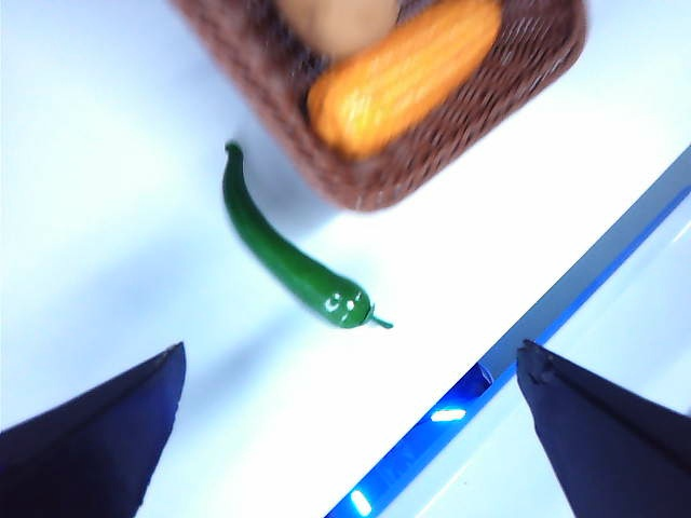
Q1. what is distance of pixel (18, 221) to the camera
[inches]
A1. It's roughly 12.7 in from the lens.

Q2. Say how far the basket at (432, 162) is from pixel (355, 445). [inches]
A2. Somewhere around 7.6 in.

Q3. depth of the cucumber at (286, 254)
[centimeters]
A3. Looks like 30.8 cm.

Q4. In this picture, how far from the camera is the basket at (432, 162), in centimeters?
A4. Close to 26.5 cm.

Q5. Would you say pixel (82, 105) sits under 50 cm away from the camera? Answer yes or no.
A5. Yes.

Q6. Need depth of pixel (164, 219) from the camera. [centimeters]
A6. It's about 33.8 cm away.

